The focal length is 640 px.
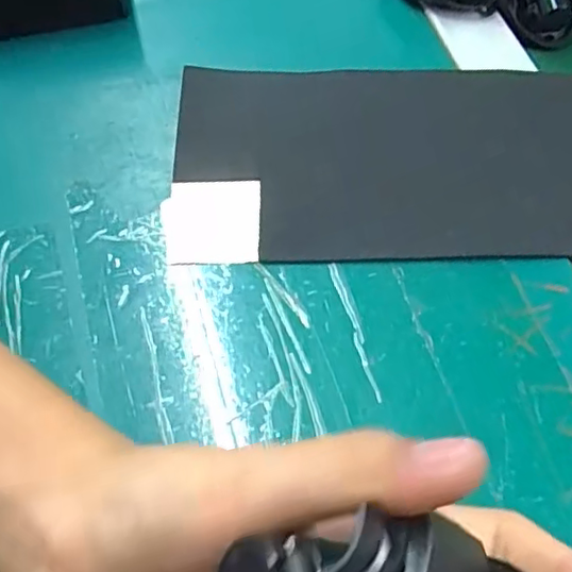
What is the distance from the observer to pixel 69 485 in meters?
0.175

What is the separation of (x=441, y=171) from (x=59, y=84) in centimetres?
20.3

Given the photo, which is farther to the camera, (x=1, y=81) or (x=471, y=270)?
(x=1, y=81)

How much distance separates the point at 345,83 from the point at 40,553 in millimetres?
235

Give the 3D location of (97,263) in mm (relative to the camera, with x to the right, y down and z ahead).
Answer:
(-81, -11, 279)

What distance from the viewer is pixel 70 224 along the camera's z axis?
28.7cm

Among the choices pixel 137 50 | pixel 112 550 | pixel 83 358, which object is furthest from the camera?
pixel 137 50

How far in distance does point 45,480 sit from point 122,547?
33 millimetres

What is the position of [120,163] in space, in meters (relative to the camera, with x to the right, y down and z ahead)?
(-0.078, -0.058, 0.300)

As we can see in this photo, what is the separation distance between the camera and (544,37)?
1.110ft

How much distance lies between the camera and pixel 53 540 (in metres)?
0.172

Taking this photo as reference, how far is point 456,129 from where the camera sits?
29.4cm

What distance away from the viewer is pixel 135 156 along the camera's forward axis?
0.301 m

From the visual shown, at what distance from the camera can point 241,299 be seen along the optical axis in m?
0.270

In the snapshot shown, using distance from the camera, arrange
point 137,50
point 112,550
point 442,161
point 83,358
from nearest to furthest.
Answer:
1. point 112,550
2. point 83,358
3. point 442,161
4. point 137,50

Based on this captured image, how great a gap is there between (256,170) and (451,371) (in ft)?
0.395

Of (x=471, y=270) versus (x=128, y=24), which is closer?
(x=471, y=270)

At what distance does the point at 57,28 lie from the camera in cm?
33.6

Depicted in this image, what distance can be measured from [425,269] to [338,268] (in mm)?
37

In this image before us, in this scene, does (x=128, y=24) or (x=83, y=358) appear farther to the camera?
(x=128, y=24)

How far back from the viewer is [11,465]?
184 mm

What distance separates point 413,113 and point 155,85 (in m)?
0.130

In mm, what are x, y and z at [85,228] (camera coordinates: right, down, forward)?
(-89, -26, 287)
